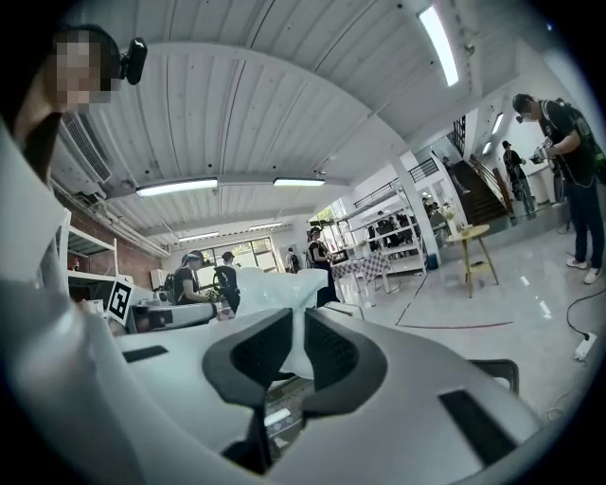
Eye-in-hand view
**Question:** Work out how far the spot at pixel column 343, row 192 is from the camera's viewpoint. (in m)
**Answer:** 4.43 m.

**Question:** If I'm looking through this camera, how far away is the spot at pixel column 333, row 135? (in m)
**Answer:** 2.12 m.

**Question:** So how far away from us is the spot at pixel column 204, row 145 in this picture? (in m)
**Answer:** 1.53 m.

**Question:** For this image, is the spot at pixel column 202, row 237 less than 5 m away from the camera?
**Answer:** Yes.

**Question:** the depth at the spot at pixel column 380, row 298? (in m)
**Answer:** 2.16 m.

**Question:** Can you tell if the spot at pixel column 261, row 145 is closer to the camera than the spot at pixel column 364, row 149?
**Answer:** Yes.

